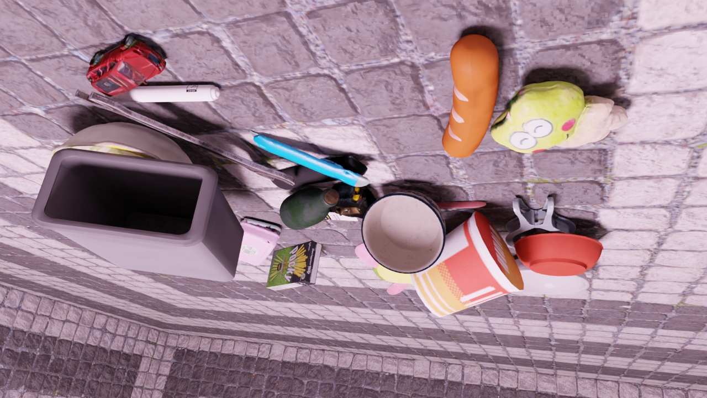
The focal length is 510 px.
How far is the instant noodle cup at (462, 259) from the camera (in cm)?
73.1
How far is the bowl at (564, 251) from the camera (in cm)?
74.1
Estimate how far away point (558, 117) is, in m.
0.443
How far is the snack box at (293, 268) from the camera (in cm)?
103.1
